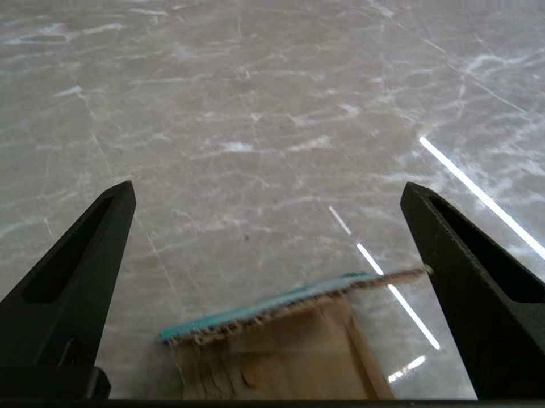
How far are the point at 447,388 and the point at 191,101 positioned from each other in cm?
17.5

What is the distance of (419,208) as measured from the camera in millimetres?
114

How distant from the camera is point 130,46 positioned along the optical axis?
0.222 m

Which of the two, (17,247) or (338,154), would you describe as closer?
(17,247)

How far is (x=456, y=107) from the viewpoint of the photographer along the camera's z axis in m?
0.220

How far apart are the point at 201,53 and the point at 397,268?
167 mm

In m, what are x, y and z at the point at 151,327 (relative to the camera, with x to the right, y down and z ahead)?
(-0.046, 0.047, 0.135)

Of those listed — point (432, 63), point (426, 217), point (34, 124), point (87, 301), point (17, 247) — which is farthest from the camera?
point (432, 63)

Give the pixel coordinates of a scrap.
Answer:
(284, 351)

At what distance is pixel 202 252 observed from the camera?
157 millimetres

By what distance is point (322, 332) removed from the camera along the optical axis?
0.136m

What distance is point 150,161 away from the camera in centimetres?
17.8

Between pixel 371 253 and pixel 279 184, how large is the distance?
5.3cm

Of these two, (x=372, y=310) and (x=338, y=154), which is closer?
(x=372, y=310)

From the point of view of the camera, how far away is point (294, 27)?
24.8 centimetres

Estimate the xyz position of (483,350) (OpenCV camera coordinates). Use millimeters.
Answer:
(45, 32, 83)

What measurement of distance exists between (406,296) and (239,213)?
3.11 inches

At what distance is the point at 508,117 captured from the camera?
0.219m
